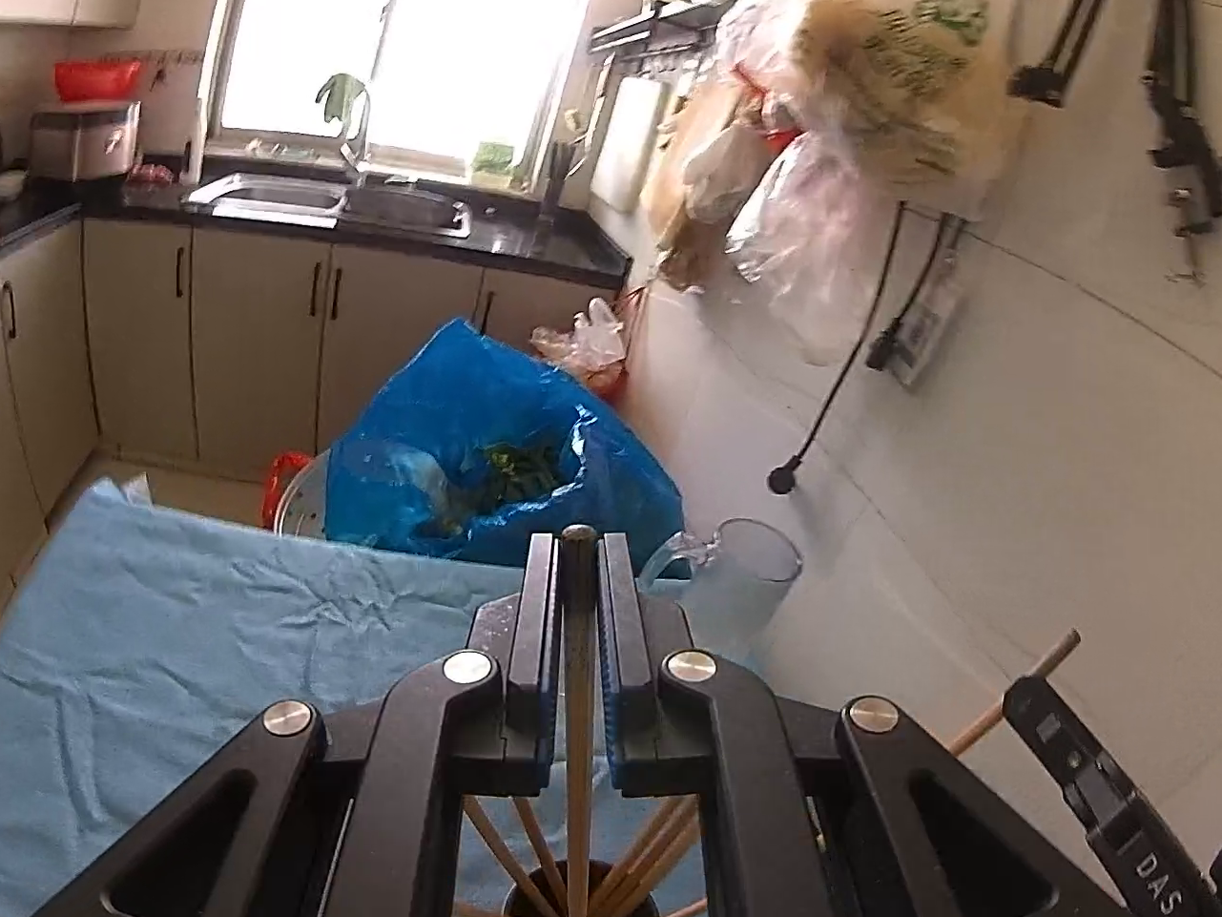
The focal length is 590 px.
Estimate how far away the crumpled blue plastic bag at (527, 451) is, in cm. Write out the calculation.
True size ≈ 42.6 cm
Edges: (352, 424), (668, 474)
Size in pixels = sqrt((668 - 352)^2 + (474 - 424)^2) = 320 px
Depth = focal length * true size / size in pixels = 590 * 42.6 / 320 = 78.5 cm
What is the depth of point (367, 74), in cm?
159.6
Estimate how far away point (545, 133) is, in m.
1.750
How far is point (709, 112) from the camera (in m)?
0.914
